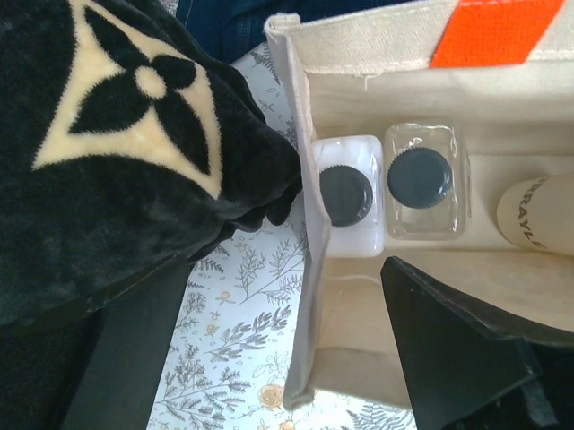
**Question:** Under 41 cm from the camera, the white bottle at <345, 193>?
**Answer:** Yes.

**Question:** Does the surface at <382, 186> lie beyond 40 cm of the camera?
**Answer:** No.

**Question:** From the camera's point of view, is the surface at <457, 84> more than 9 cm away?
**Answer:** Yes.

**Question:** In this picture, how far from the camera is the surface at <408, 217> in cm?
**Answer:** 21.4 cm.

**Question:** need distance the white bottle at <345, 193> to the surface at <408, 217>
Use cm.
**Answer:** 4.7 cm.

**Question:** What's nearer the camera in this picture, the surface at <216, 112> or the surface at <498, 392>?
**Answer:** The surface at <498, 392>.

